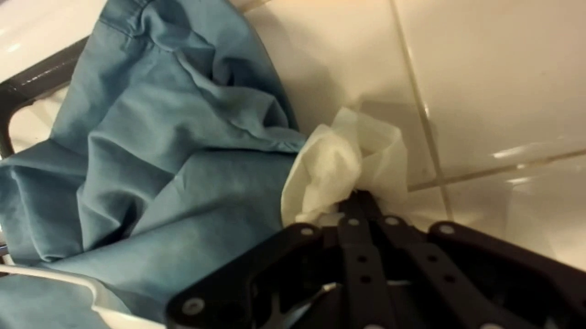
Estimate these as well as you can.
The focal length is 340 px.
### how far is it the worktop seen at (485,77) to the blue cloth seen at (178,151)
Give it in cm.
13.7 cm.

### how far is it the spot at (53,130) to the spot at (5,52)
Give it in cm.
10.7 cm.

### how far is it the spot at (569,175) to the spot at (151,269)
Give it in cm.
18.2 cm.

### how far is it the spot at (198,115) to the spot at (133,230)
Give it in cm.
7.1 cm.

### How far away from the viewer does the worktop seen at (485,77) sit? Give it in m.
0.145 m.

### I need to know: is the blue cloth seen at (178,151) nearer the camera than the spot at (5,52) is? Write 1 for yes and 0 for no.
1

